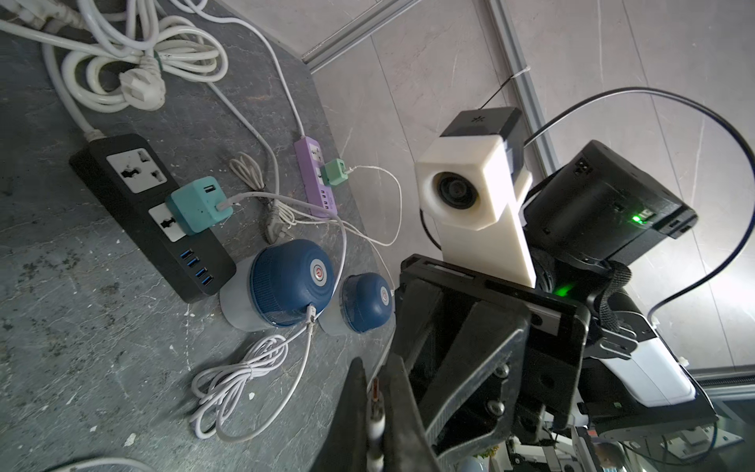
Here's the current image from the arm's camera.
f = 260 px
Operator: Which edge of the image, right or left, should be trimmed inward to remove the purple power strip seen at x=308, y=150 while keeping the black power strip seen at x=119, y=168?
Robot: right
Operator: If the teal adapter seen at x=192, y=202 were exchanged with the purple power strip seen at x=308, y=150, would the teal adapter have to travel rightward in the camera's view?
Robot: yes
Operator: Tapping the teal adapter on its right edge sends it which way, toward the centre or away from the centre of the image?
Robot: away from the centre
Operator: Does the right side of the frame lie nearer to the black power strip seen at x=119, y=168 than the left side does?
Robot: no
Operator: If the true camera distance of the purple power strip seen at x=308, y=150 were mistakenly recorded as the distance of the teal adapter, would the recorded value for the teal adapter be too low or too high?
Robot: too high
